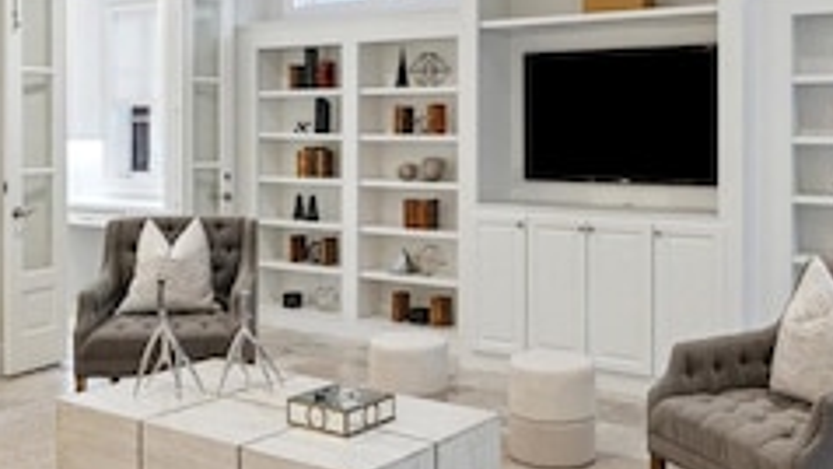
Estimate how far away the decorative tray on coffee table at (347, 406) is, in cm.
337.9
